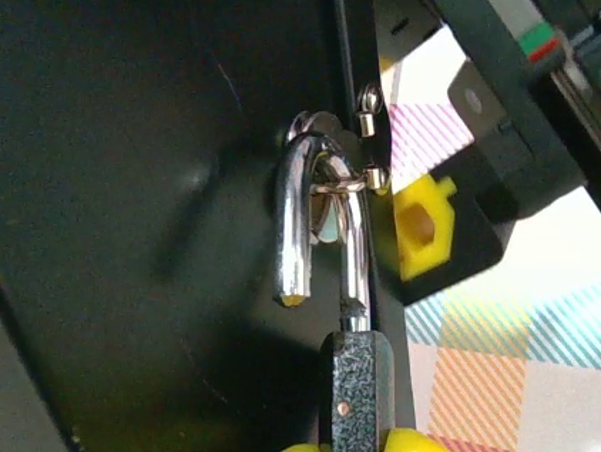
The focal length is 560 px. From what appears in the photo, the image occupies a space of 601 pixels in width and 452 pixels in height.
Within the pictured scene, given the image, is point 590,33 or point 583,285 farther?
point 583,285

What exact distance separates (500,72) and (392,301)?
0.06 metres

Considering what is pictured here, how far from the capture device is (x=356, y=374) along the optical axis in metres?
0.09

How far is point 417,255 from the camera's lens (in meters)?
0.13

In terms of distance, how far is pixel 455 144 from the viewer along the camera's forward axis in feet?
1.96

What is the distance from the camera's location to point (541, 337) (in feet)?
1.68

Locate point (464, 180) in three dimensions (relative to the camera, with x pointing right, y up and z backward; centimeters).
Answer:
(3.5, 1.0, -11.6)

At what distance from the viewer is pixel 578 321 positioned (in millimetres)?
502

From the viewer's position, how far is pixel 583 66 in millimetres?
103

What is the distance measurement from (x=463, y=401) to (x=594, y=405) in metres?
0.12

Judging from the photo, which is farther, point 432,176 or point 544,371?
point 544,371

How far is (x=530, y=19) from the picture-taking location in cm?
10.4

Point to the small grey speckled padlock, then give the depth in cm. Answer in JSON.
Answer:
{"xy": [356, 398], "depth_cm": 8.9}

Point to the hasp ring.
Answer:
[341,177]

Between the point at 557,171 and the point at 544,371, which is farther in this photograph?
the point at 544,371

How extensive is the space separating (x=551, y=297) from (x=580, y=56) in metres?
0.47

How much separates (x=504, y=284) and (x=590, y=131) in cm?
46.4

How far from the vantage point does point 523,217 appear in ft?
0.37

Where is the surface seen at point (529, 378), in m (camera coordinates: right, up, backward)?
(0.218, -0.145, -0.509)
